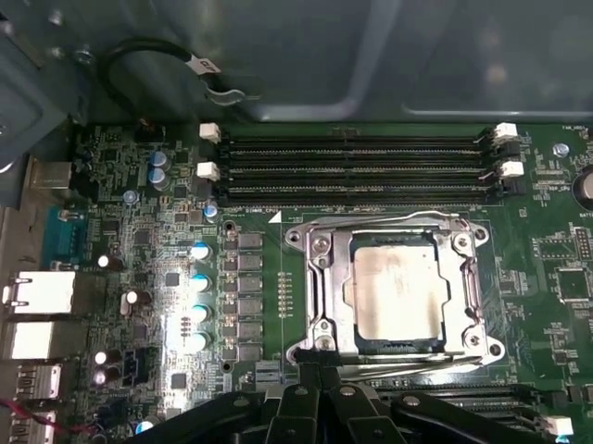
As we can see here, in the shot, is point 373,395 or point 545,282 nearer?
point 373,395

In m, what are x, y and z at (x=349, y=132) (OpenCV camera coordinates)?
(0.029, -0.051, 0.198)

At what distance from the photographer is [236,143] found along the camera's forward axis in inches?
7.49

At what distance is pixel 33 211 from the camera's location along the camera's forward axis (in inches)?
6.33

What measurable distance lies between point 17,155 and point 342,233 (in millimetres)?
139

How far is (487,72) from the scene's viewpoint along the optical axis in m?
0.164

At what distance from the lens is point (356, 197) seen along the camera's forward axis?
7.46 inches

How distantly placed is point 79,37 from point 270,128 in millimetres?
93

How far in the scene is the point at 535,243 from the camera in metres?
0.188

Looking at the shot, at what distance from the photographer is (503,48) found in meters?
0.149

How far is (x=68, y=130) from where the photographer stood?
19.0 cm

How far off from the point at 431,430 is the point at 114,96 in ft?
0.572

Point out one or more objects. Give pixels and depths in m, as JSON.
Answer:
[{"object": "cpu", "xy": [394, 292], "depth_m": 0.172}, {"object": "socket", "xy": [315, 306], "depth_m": 0.174}]

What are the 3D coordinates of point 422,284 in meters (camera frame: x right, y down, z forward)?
(0.060, 0.028, 0.174)

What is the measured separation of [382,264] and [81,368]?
14.7cm

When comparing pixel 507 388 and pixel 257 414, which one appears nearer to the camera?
pixel 257 414

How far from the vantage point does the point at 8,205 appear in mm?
148

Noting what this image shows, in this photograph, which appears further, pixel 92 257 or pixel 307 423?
pixel 92 257
